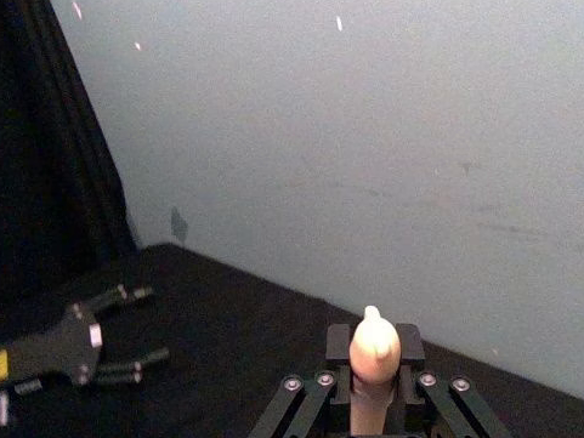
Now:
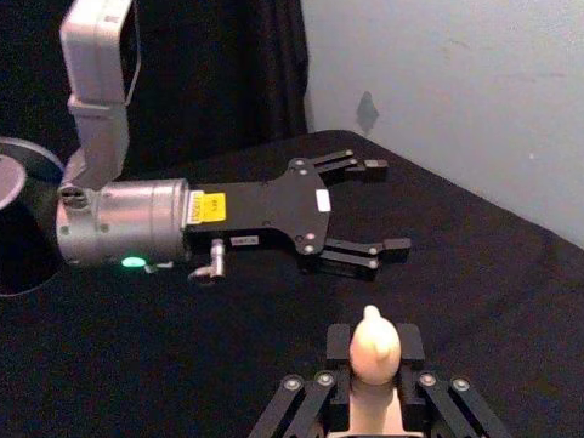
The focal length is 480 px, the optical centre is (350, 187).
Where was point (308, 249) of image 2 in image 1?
[83, 380]
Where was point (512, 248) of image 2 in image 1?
[293, 323]
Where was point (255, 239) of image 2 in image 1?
[38, 383]
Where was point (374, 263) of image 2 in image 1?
[138, 378]
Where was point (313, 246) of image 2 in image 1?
[87, 376]
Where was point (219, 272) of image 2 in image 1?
[4, 422]
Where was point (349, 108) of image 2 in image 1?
[164, 223]
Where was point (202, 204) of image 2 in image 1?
out of view
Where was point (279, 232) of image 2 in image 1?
[57, 372]
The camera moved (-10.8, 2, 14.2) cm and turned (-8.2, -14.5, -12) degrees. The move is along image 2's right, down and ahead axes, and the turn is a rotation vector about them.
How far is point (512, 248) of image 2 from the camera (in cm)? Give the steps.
Match in image 1: (293, 323)
Lens distortion: small
Corrected for the turn = (293, 323) rotated by (8.2, 14.5, 12) degrees = (395, 249)
Shift in x = 395 - 512 = -117 px
Pixels from centre = 395 - 350 = 45 px
Depth = (focal length * move right - pixels from centre * move ahead) / shift = (480 * (-10.8) - 45 * 14.2) / (-117) = (-5184 - 639) / (-117) = -5823 / (-117) = 49.8 cm
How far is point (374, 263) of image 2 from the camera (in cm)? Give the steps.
Match in image 1: (138, 378)
Lens distortion: small
Corrected for the turn = (138, 378) rotated by (8.2, 14.5, 12) degrees = (252, 261)
Shift in x = 252 - 374 = -122 px
Pixels from centre = 252 - 350 = -98 px
Depth = (focal length * move right - pixels from centre * move ahead) / shift = (480 * (-10.8) - (-98) * 14.2) / (-122) = (-5184 - (-1391.6)) / (-122) = -3792.4 / (-122) = 31.1 cm
